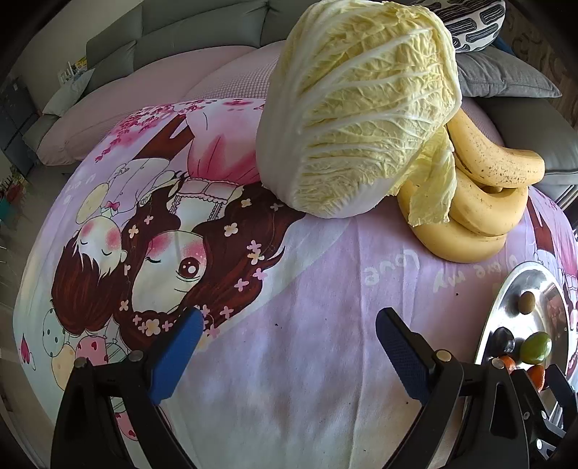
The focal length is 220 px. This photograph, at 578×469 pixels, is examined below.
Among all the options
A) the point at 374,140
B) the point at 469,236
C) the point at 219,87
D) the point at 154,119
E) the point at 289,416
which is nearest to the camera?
the point at 374,140

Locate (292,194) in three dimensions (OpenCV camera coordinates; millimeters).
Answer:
(3, -38, 153)

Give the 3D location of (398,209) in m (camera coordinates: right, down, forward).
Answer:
(0.104, -0.036, 0.187)

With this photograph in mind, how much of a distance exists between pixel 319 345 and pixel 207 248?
0.394 ft

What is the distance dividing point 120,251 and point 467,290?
34.7 cm

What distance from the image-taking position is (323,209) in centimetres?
15.7

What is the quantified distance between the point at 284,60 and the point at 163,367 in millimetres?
146

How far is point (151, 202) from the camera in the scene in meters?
0.200

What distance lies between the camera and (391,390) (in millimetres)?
128

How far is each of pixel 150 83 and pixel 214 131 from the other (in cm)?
56.6

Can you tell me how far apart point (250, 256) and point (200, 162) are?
13.6 centimetres

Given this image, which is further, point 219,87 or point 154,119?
point 219,87

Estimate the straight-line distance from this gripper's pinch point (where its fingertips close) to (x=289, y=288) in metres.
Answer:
0.038

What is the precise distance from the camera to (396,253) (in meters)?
0.171

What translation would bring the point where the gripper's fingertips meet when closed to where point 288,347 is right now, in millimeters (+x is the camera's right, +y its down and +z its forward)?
(0, 37, 19)

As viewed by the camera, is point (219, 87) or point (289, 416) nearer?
point (289, 416)

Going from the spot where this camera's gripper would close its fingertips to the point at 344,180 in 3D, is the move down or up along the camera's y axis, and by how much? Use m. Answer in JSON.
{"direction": "up", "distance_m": 0.073}

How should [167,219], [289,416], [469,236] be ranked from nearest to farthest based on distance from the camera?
1. [289,416]
2. [469,236]
3. [167,219]

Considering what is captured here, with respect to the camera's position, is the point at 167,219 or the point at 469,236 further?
the point at 167,219

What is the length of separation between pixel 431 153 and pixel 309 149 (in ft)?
0.222

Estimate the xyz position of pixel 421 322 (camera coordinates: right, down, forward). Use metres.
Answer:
(0.107, 0.060, 0.148)

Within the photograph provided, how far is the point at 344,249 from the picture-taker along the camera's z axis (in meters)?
0.177

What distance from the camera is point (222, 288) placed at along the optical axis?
170 millimetres

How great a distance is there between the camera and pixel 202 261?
0.179m

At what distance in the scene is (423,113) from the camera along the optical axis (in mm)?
70

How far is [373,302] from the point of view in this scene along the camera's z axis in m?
0.157

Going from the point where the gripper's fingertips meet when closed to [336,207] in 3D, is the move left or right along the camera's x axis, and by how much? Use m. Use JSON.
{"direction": "right", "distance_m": 0.034}
